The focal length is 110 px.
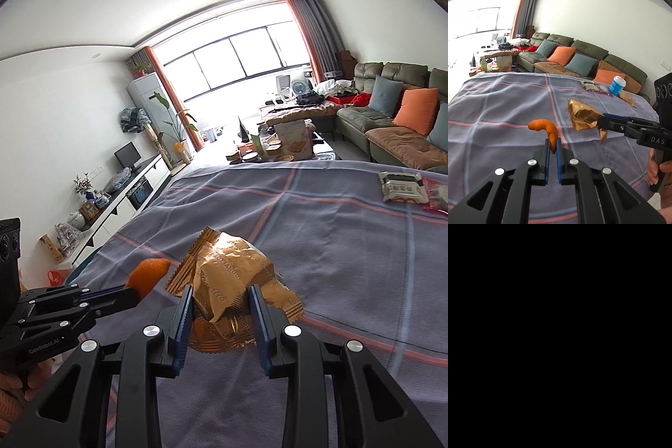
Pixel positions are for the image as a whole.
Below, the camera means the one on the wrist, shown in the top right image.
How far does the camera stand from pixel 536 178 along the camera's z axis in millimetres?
65

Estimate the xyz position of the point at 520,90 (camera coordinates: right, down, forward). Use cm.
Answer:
(-10.2, -5.7, 25.7)

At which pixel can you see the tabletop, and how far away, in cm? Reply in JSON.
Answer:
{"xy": [487, 110], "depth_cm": 18.2}

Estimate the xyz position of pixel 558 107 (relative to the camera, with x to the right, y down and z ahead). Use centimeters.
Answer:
(-0.4, -1.1, 25.1)

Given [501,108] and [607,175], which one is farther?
[501,108]

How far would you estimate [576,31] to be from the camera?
1714mm

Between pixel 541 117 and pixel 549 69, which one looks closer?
pixel 541 117

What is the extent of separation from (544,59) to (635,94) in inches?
64.55

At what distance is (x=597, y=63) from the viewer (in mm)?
1414

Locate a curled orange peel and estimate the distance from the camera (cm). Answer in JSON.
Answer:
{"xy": [544, 127], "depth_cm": 13.2}

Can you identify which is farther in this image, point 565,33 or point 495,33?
point 495,33

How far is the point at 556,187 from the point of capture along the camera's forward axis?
121 mm

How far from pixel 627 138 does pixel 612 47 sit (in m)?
1.748

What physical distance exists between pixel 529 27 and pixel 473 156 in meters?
3.623

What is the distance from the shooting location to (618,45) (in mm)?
1265

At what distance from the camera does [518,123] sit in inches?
7.25

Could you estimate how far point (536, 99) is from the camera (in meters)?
0.248

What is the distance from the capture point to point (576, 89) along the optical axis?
0.344 meters

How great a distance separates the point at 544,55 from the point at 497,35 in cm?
239.3
